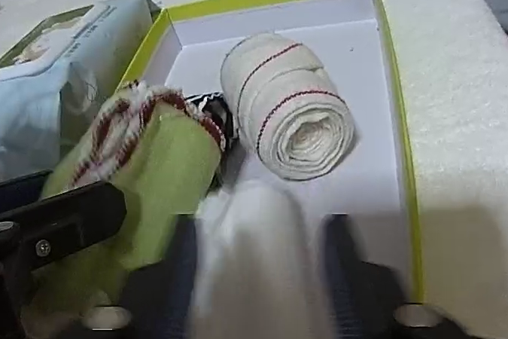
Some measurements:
Input: Does the width of the white cloth seen at [290, 114] fall short of 3 inches?
Options: No | Yes
Output: Yes
Input: Does the green cloth seen at [165, 179] need to move down or up in the image so that it reaches the white cloth seen at [290, 114]?
Options: up | down
Output: up
Input: With the white cloth seen at [290, 114] as the goal, is the required motion of the green cloth seen at [165, 179] to the left or to the right in the image?
Options: right | left
Output: right
